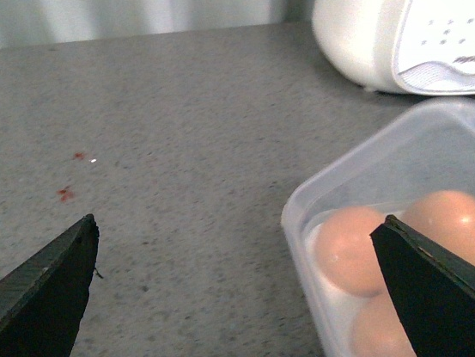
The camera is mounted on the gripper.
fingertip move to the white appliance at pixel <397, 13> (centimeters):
15 to the right, then 3 up, then 22 forward
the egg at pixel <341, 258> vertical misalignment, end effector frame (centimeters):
5 down
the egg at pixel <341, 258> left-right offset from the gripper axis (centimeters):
5 to the right
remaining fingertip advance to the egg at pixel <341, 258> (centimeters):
3
